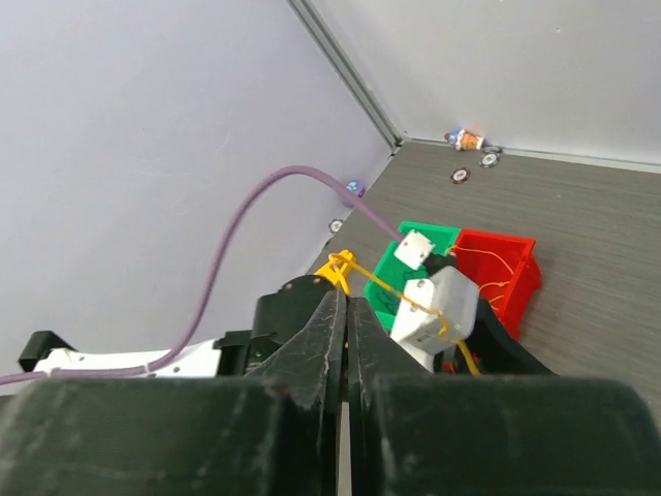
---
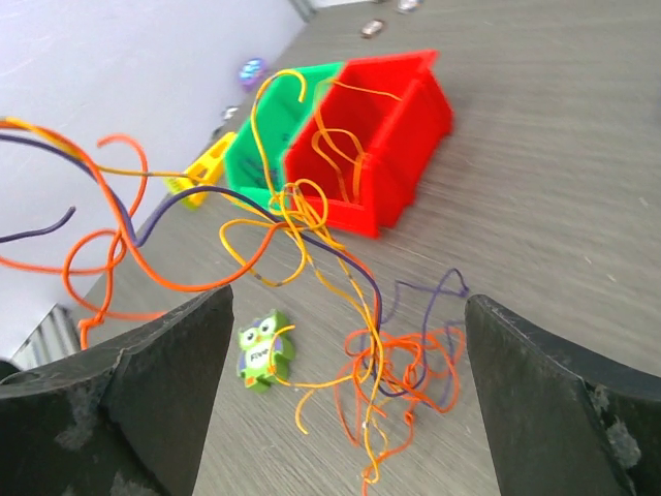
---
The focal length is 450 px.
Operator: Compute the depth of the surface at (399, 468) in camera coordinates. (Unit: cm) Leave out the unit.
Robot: 30.8
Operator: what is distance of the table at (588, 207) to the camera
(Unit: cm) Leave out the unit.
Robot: 32.6
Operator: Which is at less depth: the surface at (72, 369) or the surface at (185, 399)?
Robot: surface at (72, 369)
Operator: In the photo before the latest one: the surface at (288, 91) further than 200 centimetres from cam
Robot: no
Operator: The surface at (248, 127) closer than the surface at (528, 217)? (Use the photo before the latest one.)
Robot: no
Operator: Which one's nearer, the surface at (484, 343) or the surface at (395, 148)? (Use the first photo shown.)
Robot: surface at (484, 343)
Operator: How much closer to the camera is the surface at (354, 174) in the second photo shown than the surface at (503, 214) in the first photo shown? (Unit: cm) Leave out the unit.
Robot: 25.6
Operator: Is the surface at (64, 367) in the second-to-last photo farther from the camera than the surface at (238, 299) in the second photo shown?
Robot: no
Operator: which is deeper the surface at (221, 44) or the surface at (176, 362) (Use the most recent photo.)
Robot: surface at (221, 44)
